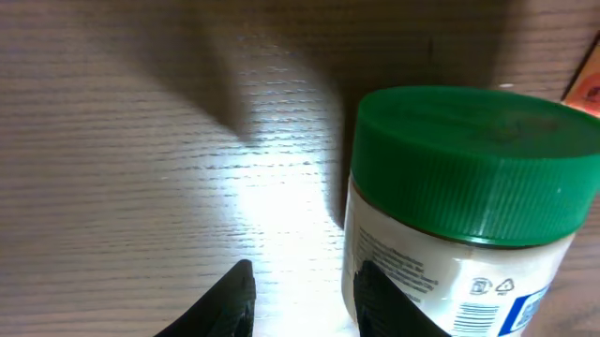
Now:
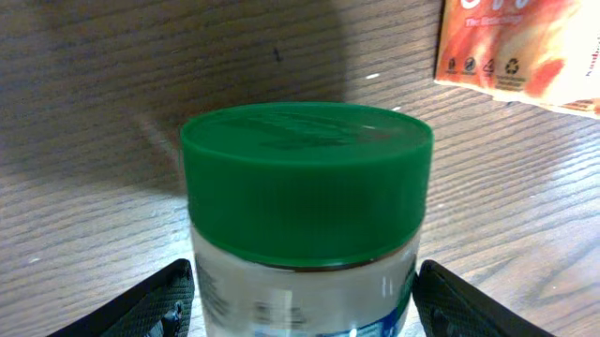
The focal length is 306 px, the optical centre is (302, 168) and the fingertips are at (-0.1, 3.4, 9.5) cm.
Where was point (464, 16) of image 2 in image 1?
out of view
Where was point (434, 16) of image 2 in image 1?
[587, 41]
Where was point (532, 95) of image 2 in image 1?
out of view
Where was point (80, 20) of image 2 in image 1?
out of view
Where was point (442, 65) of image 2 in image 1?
[578, 91]
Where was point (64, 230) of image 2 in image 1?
[195, 159]
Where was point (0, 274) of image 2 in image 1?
[135, 183]
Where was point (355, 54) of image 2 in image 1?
[500, 61]
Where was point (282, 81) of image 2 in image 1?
[426, 72]
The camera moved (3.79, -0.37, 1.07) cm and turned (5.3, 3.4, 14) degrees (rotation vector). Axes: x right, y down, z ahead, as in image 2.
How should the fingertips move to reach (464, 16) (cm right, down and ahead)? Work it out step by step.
Same point in image 1: out of view, so can't triangulate
Depth by eye ≈ 10.5 cm
Right of the camera ≈ 5.7 cm
Down from the camera ≈ -5.3 cm
From the fingertips = (right, down, depth) − fingertips = (5.7, -5.3, 10.5) − (-0.1, 3.4, 9.5) = (5.8, -8.7, 1.0) cm
Is that point where the fingertips would close? no
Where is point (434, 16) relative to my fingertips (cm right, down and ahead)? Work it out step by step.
Same point in image 1: (587, 41)
Lens distortion: small
Corrected for the turn = (587, 41) rotated by (-5.3, -3.4, -14) degrees = (513, 21)
Shift in x = 513 − 434 = 79 px
Pixels from centre = 513 − 302 = 211 px
Depth = (focal length × move right − pixels from centre × move ahead) ÷ shift = (306 × 3.79 − 211 × 1.07) ÷ 79 = (1159.74 − 225.77) ÷ 79 = 933.97 ÷ 79 = 11.8 cm
Right of the camera ≈ 5.2 cm
Down from the camera ≈ -6.0 cm
From the fingertips = (right, down, depth) − fingertips = (5.2, -6.0, 11.8) − (-0.1, 3.4, 9.5) = (5.3, -9.4, 2.3) cm
Is that point where the fingertips would close? no
